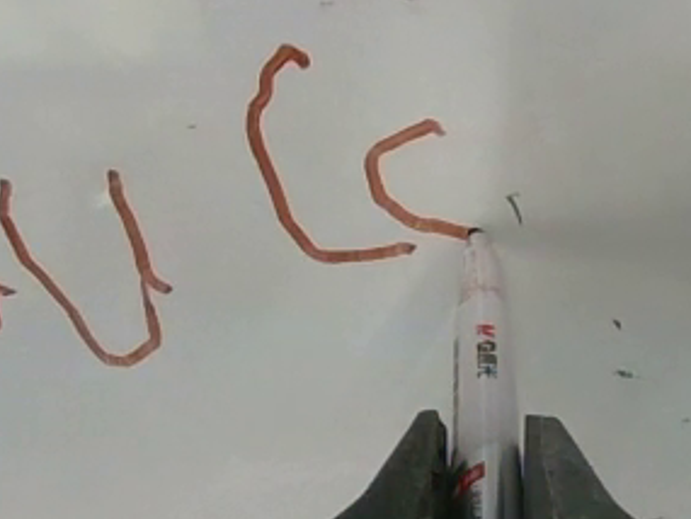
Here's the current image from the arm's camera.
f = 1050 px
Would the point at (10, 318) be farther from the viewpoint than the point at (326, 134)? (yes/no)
Yes
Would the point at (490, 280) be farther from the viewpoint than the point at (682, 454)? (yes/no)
No
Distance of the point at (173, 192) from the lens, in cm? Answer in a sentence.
The point at (173, 192) sits about 21.8 cm away.
